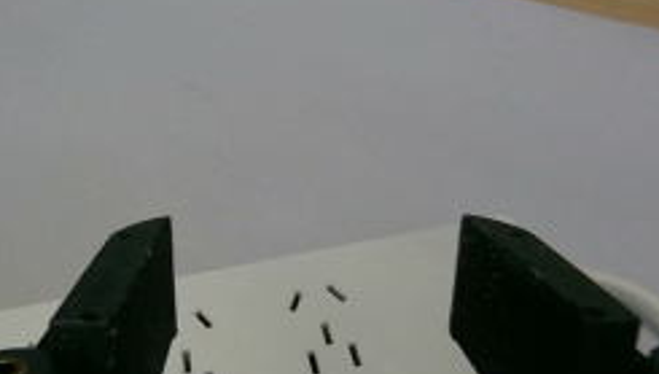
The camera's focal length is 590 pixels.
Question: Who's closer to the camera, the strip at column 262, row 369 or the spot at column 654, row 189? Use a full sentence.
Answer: Between the spot at column 654, row 189 and the strip at column 262, row 369, the nearer to the camera turns out to be the strip at column 262, row 369.

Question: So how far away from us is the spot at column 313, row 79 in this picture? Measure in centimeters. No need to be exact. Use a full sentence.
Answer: Relative to the camera, the spot at column 313, row 79 sits at a depth of 32 cm.

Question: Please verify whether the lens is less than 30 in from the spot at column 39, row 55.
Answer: Yes

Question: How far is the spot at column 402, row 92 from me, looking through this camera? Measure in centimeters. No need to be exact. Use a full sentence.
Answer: In camera coordinates, the spot at column 402, row 92 has a depth of 31 cm.

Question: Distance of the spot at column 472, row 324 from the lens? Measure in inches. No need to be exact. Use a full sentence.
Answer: The distance from the camera to the spot at column 472, row 324 is 4 in.

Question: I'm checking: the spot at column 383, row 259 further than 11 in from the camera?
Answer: No

